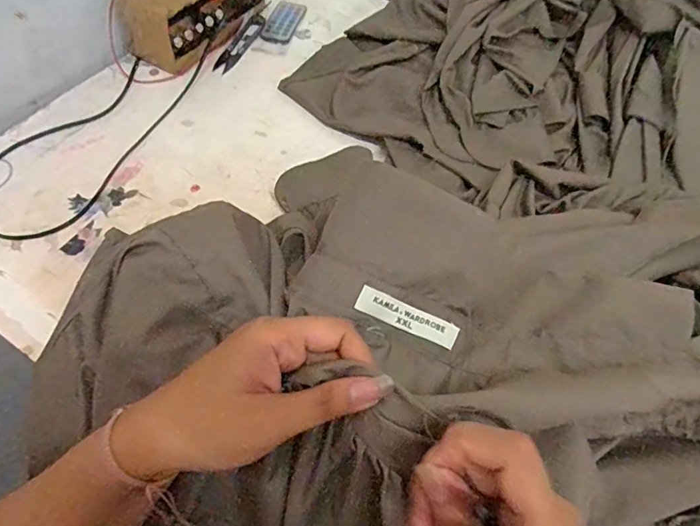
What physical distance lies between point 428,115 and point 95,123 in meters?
0.358

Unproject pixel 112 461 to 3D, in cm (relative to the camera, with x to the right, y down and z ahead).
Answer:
(-11.9, 9.9, 24.5)

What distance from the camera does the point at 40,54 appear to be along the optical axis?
51.7 cm

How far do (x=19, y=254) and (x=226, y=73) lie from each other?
0.302 meters

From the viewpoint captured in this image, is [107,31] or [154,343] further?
[107,31]

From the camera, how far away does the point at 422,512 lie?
21.8cm

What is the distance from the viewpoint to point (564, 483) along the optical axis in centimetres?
27.3

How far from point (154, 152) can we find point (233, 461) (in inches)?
14.74

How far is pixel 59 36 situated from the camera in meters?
0.522

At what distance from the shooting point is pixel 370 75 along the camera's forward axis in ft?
1.850

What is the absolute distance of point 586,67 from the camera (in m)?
0.542

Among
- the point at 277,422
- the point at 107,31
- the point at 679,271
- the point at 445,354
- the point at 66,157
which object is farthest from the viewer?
the point at 107,31

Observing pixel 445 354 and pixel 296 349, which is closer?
pixel 296 349

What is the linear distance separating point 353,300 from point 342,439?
75 millimetres

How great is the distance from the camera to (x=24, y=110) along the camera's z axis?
52.9 cm

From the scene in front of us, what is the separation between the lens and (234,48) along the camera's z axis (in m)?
0.601

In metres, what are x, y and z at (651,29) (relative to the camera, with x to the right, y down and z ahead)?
(0.324, -0.251, 0.531)

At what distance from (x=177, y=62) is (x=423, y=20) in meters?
0.297

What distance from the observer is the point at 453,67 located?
52.4cm

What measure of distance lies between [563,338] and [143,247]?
28.0 cm

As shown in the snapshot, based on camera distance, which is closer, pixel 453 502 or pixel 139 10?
pixel 453 502

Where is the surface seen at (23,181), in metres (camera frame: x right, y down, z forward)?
(-0.323, -0.081, 0.478)

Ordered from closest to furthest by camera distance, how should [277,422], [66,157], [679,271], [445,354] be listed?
[277,422] < [445,354] < [679,271] < [66,157]
